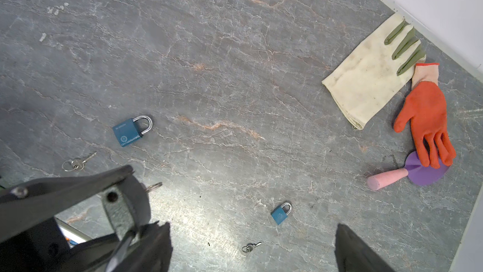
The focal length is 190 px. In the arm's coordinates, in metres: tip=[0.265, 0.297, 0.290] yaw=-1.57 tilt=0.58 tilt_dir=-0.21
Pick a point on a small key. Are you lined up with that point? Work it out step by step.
Small key: pixel (250, 247)
Where the gripper would land: (231, 170)
Offset right in the picture ≈ 0.039 m
Offset up in the picture ≈ -0.137 m
Picture right, in the arm's axes = (cos(yaw), sin(yaw)) = (cos(-1.57), sin(-1.57)) = (0.001, -1.000)
Picture up, in the arm's axes = (-sin(yaw), cos(yaw)) = (1.000, 0.001)
Move = offset right × picture right + offset up × picture up = 0.039 × (0.001, -1.000) + (-0.137) × (1.000, 0.001) = (-0.137, -0.039) m
Goal = tip + move = (0.265, 0.297) + (-0.137, -0.039) = (0.128, 0.258) m
Distance to move = √((-0.137)² + (-0.039)²) = 0.142 m
Lined up (within 0.02 m)? 0.142 ≥ 0.02, so no
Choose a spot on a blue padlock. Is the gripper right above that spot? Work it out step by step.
Blue padlock: pixel (279, 215)
Where the gripper would land: (231, 170)
Offset right in the picture ≈ 0.092 m
Offset up in the picture ≈ -0.081 m
Picture right, in the arm's axes = (cos(yaw), sin(yaw)) = (cos(-1.57), sin(-1.57)) = (0.001, -1.000)
Picture up, in the arm's axes = (-sin(yaw), cos(yaw)) = (1.000, 0.001)
Move = offset right × picture right + offset up × picture up = 0.092 × (0.001, -1.000) + (-0.081) × (1.000, 0.001) = (-0.081, -0.092) m
Goal = tip + move = (0.265, 0.297) + (-0.081, -0.092) = (0.184, 0.205) m
Distance to move = √((-0.081)² + (-0.092)²) = 0.123 m
Lined up (within 0.02 m)? 0.123 ≥ 0.02, so no
